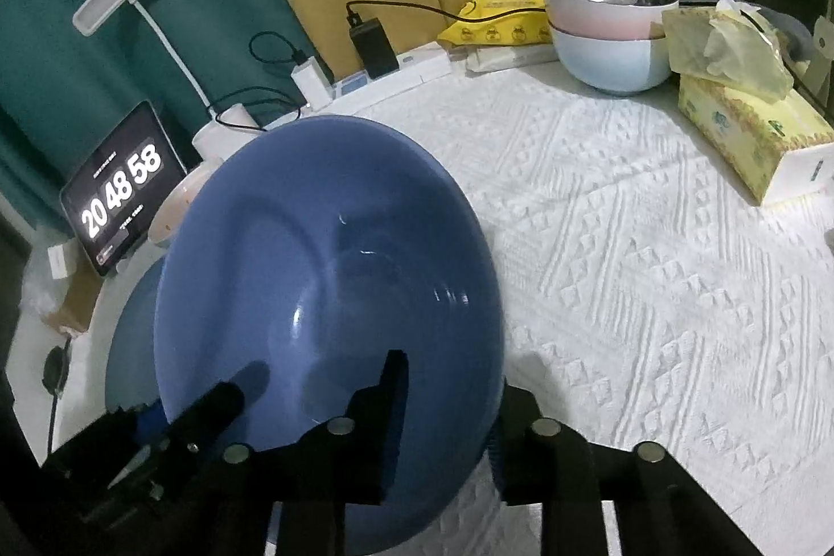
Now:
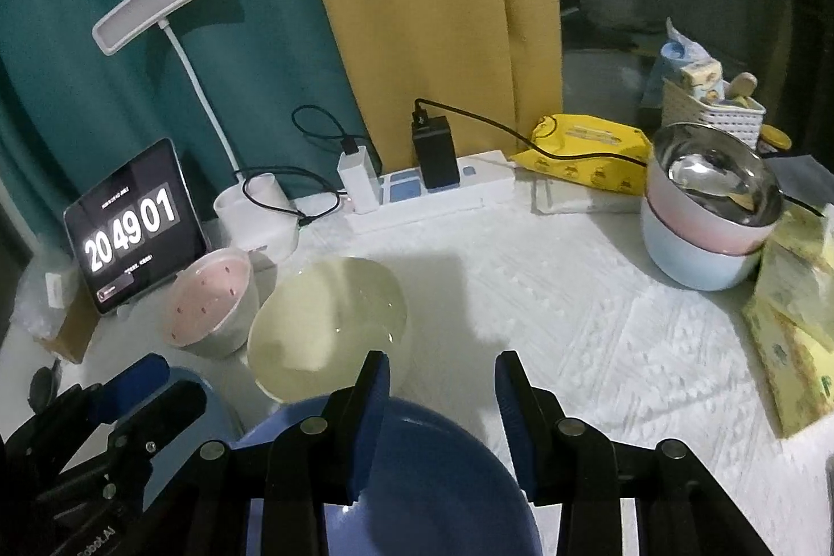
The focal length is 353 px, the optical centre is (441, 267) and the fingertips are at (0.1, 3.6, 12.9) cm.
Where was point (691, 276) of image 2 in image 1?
[610, 75]
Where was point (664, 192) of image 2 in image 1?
[557, 6]
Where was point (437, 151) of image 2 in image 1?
[375, 45]
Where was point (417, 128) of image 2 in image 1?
[353, 28]
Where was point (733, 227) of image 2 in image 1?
[623, 10]
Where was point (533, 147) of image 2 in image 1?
[455, 21]
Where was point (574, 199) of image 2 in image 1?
[500, 56]
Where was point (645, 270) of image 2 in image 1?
[573, 91]
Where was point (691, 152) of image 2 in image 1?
out of view
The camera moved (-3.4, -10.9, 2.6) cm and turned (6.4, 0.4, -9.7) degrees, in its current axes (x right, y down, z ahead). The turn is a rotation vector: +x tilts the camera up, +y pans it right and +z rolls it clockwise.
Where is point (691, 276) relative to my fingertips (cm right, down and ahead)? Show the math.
Same point in image 1: (610, 75)
Lens distortion: too large to triangulate
Estimated depth ≈ 21.6 cm
Right of the camera ≈ 18.7 cm
Down from the camera ≈ 0.6 cm
Offset = (right, down, depth) − fingertips = (18.7, 0.6, 21.6) − (0.1, 3.6, 12.9) = (18.6, -3.0, 8.7) cm
If I closed now, would that point be between the fingertips? no
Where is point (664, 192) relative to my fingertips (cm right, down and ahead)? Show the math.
Same point in image 1: (557, 6)
Lens distortion: too large to triangulate
Estimated depth ≈ 20.2 cm
Right of the camera ≈ 15.2 cm
Down from the camera ≈ -5.1 cm
Offset = (right, down, depth) − fingertips = (15.2, -5.1, 20.2) − (0.1, 3.6, 12.9) = (15.1, -8.7, 7.3) cm
If I closed now, would that point be between the fingertips? no
